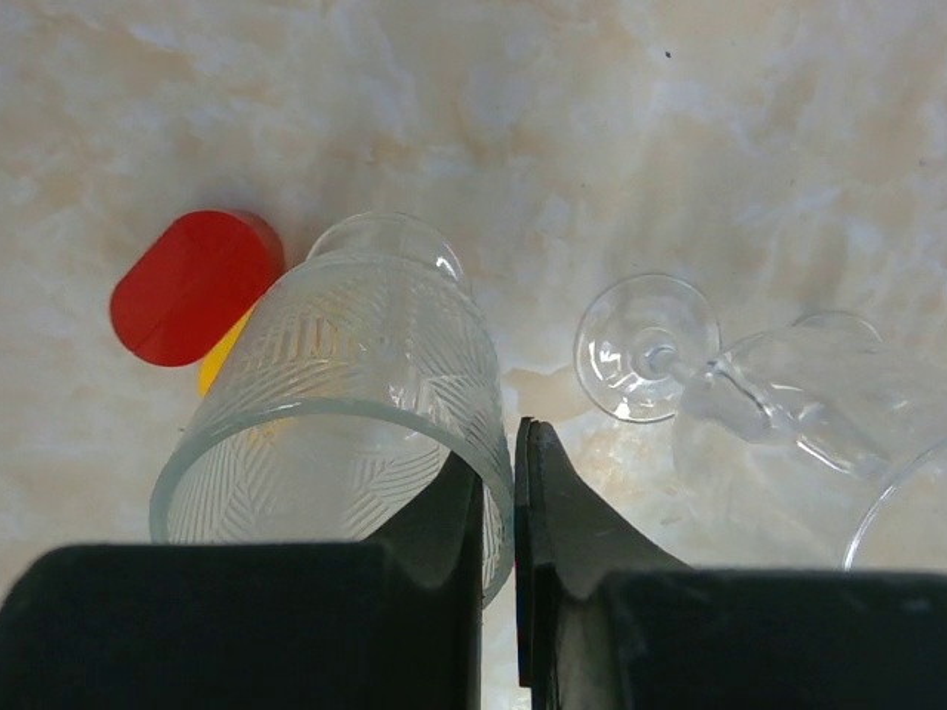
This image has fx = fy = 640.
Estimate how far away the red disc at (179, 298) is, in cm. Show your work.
Physical size: about 6.6 cm
Edge pixels: (130, 351), (256, 217)
Apparent size = sqrt((256 - 130)^2 + (351 - 217)^2) = 184 px
Distance = focal length * physical size / apparent size = 640 * 6.6 / 184 = 23.0 cm
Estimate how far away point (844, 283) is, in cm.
29.6
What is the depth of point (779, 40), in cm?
26.7
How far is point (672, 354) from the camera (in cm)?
29.3
